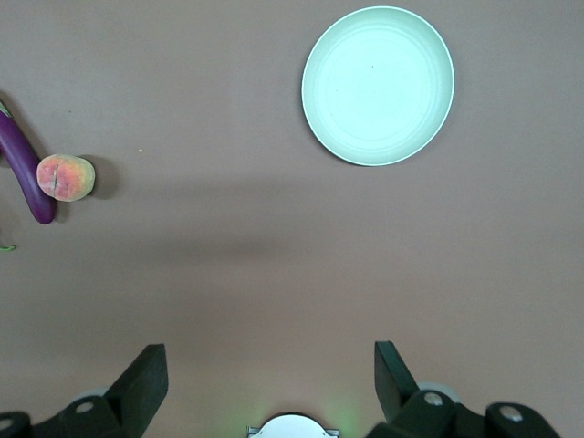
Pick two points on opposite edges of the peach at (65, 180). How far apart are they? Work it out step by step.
Actual span ~ 7.1 cm
Edges: (65, 155), (65, 201)
Span in the image = 201 - 155 = 46 px
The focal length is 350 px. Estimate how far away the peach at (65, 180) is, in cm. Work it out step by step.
Depth = focal length * actual span / span in the image = 350 * 7.1 / 46 = 54.0 cm
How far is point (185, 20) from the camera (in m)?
0.53
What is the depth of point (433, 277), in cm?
61.9
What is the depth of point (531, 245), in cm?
59.8
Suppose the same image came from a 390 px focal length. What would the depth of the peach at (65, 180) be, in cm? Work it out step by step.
Depth = focal length * actual span / span in the image = 390 * 7.1 / 46 = 60.2 cm
